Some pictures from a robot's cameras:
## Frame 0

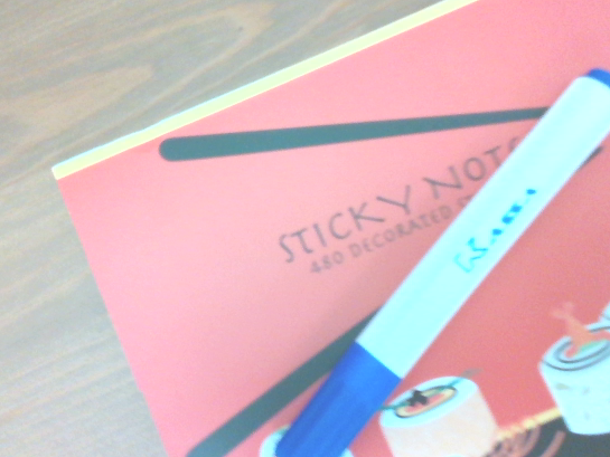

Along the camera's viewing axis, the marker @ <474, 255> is 17.2 centimeters out.
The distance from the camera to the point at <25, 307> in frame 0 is 19.3 centimeters.
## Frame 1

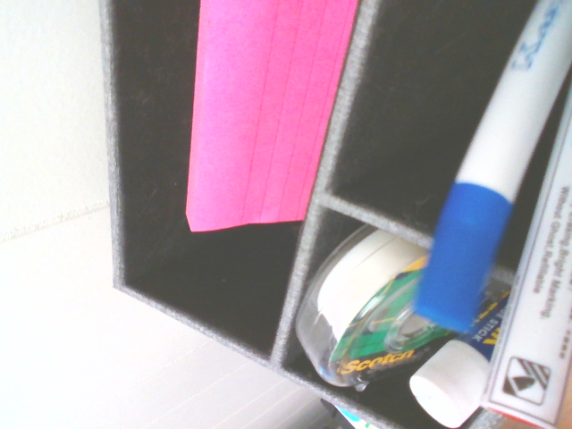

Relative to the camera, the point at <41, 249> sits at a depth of 22.5 centimeters.
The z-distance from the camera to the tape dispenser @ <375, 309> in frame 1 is 16.5 centimeters.
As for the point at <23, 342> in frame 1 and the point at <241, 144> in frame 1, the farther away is the point at <23, 342> in frame 1.
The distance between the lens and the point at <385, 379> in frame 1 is 20.7 centimeters.
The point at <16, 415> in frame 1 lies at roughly 29.5 centimeters from the camera.
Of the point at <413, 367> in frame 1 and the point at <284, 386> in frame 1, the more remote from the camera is the point at <284, 386> in frame 1.
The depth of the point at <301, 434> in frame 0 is 17.1 centimeters.
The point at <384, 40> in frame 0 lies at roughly 19.4 centimeters from the camera.
